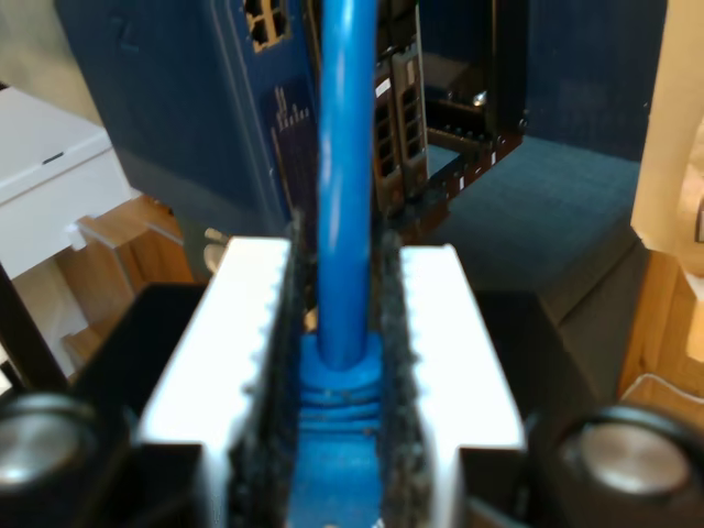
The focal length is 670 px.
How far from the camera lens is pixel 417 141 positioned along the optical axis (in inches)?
19.42

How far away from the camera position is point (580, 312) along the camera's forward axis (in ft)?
4.397

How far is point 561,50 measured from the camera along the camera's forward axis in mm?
556

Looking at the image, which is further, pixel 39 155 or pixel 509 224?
pixel 39 155

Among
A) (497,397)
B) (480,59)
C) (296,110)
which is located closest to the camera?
(497,397)

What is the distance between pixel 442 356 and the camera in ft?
0.261

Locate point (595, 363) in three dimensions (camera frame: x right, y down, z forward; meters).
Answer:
(0.551, 0.238, 1.577)

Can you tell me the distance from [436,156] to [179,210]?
232 mm

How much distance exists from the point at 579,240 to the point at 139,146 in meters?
0.912

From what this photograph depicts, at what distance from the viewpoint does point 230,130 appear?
420mm

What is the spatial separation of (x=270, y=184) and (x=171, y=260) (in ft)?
6.059

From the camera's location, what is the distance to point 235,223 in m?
0.487

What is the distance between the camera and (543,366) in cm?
8.0

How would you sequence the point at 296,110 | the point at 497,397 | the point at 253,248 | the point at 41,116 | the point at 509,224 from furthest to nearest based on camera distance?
the point at 41,116, the point at 509,224, the point at 296,110, the point at 253,248, the point at 497,397

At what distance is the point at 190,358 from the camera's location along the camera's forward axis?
78 millimetres

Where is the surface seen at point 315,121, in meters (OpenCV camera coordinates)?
(-0.028, -0.088, 0.420)

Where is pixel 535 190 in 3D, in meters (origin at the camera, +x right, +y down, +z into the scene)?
(0.356, -0.144, 1.363)

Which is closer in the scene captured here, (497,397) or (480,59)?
(497,397)

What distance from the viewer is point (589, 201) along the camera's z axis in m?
1.334

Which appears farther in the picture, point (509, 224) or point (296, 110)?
point (509, 224)

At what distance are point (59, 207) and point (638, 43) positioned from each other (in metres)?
1.985

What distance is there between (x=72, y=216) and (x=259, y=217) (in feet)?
6.264

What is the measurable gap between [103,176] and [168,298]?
7.441 ft
